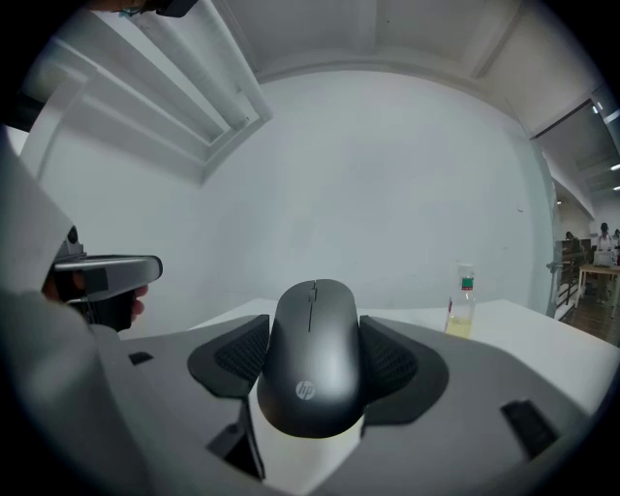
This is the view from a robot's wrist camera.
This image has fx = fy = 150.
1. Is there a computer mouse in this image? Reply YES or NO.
YES.
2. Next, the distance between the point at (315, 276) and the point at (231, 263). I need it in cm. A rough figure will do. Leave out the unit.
50
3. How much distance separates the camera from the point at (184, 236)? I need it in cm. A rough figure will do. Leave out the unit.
73
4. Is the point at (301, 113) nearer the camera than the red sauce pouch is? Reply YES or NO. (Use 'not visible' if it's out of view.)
not visible
